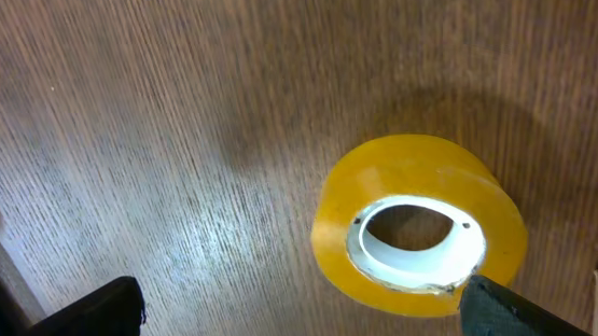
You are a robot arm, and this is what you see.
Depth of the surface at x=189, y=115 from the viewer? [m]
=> 0.111 m
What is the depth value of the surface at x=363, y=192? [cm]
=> 9.2 cm
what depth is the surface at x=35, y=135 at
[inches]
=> 4.9 in
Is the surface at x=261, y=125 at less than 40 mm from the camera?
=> No
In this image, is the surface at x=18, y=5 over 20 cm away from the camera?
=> No
